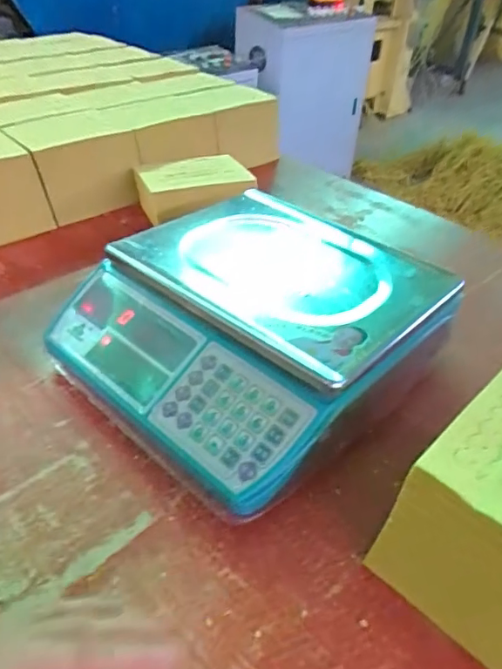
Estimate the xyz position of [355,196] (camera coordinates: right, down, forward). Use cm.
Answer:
(18.9, -25.0, 95.3)

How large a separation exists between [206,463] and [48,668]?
172 mm

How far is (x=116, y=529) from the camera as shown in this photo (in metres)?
0.405

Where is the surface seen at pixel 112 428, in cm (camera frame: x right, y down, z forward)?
(-12.8, 8.7, 48.6)

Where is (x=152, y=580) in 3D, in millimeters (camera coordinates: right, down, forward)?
(-70, 175, 373)

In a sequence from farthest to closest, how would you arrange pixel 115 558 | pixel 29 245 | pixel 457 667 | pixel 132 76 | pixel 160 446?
pixel 132 76
pixel 29 245
pixel 160 446
pixel 115 558
pixel 457 667

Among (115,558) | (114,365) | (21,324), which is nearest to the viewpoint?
(115,558)

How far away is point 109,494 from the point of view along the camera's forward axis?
0.431 meters

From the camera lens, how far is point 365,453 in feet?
1.556

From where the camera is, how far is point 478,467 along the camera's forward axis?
33.3 centimetres

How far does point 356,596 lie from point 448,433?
13.5cm

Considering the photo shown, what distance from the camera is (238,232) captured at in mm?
619

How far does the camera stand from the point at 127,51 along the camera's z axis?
118.5cm

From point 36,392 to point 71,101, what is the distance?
628 millimetres

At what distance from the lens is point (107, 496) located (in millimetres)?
429

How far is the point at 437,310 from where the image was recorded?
1.650 feet

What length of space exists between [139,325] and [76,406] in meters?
0.098

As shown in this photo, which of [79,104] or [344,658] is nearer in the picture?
[344,658]

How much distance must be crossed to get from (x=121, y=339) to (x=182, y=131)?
531mm

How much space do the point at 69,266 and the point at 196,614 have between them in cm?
51.4

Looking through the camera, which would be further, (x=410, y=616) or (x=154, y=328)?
(x=154, y=328)

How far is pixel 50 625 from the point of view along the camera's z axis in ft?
0.981

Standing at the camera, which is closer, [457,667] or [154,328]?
[457,667]
